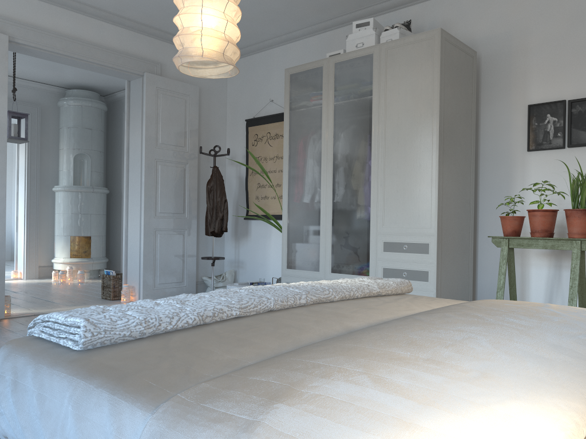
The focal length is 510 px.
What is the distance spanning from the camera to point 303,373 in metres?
0.84

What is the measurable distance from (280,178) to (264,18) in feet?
5.17

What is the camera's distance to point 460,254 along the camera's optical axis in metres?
3.73

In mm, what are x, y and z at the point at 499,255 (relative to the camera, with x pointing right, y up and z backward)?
(1578, -207, -3881)

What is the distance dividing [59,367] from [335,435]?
66 cm

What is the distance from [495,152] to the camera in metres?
3.90

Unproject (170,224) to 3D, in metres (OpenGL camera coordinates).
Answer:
(-1.29, 0.04, -5.35)

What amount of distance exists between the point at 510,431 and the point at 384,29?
12.4 ft

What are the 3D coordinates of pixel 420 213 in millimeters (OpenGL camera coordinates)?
(885, 106, -3512)

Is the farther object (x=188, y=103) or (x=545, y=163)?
(x=188, y=103)

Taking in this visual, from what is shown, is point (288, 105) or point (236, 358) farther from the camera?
point (288, 105)

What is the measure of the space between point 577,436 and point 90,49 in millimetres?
5041

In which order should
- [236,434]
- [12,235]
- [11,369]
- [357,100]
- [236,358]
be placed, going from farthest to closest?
[12,235], [357,100], [11,369], [236,358], [236,434]

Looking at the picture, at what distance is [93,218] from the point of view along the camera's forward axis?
288 inches

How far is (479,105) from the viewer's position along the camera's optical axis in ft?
13.1

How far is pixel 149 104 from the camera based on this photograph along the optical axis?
5138mm

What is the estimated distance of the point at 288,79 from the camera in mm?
4347

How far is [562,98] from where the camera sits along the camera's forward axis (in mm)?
3597

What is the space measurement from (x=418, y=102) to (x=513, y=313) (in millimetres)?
2575

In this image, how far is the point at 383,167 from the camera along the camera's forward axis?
371 cm

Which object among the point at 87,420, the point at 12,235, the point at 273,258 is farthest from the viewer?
the point at 12,235

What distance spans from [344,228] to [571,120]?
3.47m

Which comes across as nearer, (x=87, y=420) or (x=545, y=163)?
(x=87, y=420)
